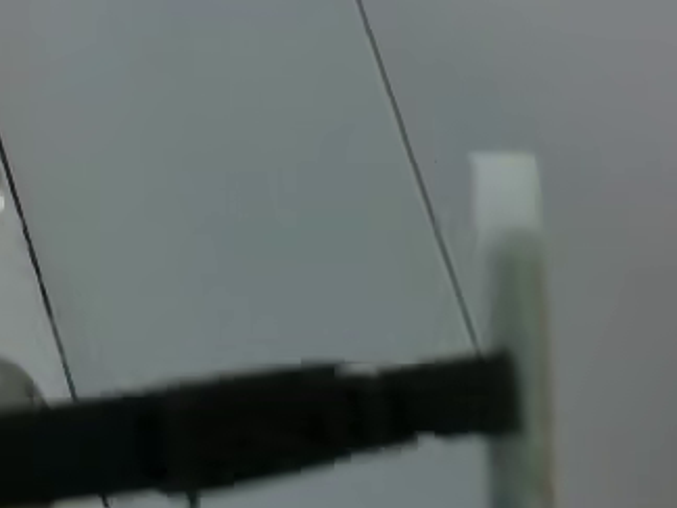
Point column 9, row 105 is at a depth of 1041 millimeters.
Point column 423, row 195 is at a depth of 729 millimeters.
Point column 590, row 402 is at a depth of 665 millimeters.
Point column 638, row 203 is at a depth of 633 millimeters.
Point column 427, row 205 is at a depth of 728 millimeters.
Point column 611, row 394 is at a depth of 656 millimeters.
